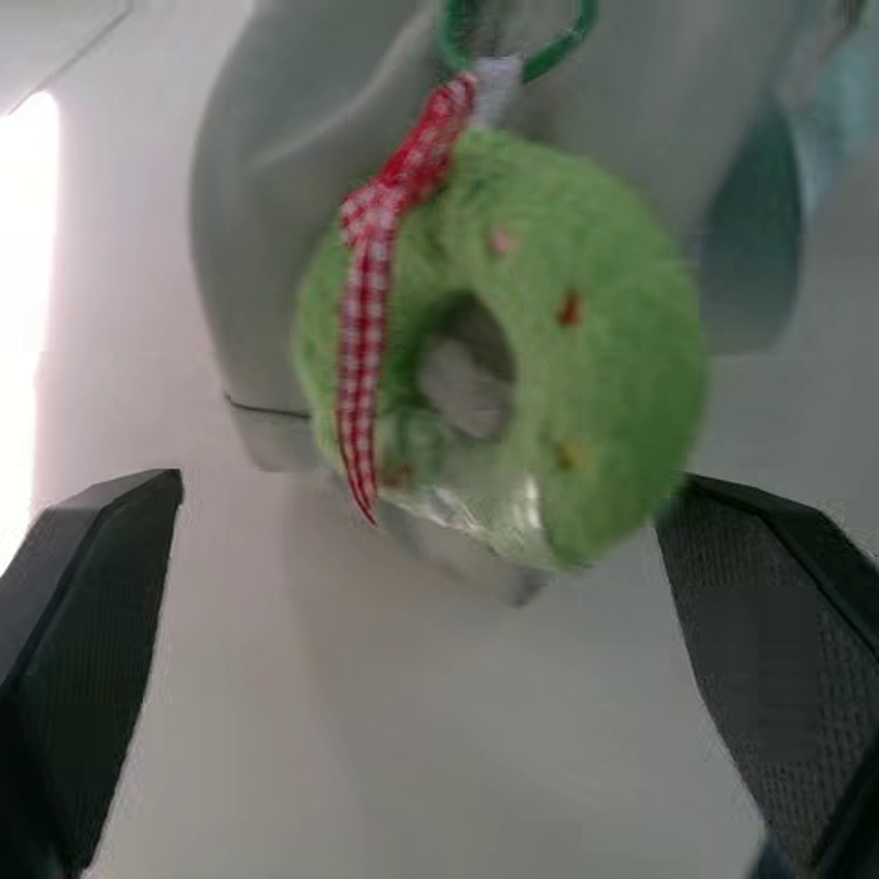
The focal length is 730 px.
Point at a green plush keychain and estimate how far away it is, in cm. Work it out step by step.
Location: (491, 224)
Edge pixels: (365, 187), (640, 525)
Apparent size = √((640 - 365)² + (525 - 187)²) = 436 px
Physical size ≈ 5.2 cm
Depth = focal length × physical size / apparent size = 730 × 5.2 / 436 = 8.7 cm
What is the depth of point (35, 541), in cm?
7.4
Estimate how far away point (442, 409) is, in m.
0.099
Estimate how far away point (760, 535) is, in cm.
7.6
